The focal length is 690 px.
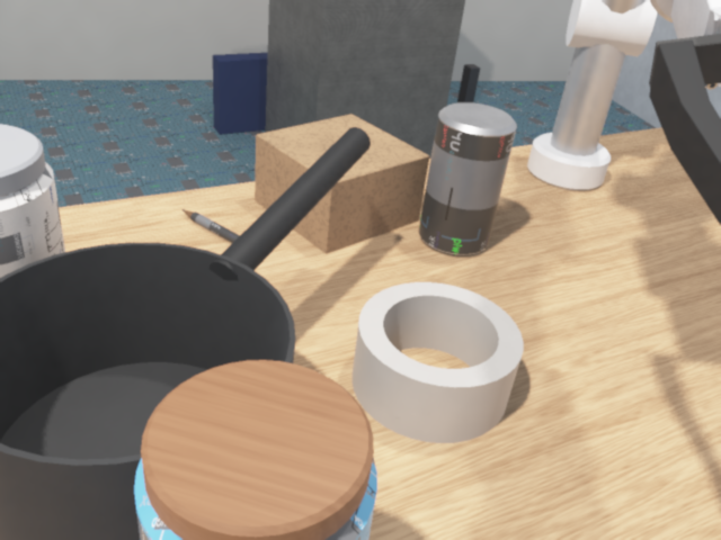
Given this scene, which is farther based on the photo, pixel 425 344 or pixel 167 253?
pixel 425 344

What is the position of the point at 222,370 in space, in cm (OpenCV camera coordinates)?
(-5.1, 3.7, 25.6)

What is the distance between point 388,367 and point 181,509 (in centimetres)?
22.2

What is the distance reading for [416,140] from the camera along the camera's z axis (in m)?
2.81

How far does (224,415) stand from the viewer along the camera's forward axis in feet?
0.78

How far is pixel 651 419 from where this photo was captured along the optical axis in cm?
47.2

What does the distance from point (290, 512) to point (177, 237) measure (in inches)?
16.82

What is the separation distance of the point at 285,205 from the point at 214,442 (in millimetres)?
244

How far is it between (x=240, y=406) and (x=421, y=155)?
426 mm

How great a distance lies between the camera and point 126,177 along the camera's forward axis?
2.67 m

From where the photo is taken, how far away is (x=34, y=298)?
0.39 meters

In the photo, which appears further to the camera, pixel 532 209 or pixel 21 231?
pixel 532 209

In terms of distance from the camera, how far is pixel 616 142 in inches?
35.35

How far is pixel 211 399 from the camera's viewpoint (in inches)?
9.58

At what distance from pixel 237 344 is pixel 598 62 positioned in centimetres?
48.6

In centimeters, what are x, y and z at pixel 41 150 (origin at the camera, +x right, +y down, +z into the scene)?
(-18.8, -7.1, 40.7)

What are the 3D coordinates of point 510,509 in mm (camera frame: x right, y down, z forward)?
(86, 137, 397)

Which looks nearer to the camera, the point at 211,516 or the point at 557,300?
the point at 211,516

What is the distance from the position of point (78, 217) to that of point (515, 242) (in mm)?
398

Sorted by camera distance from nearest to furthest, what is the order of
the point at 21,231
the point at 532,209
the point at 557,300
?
1. the point at 21,231
2. the point at 557,300
3. the point at 532,209

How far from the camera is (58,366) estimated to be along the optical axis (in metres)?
0.43

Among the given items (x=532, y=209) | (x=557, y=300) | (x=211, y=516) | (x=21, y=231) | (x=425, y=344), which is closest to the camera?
(x=211, y=516)

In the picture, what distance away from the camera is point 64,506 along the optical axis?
0.29 meters
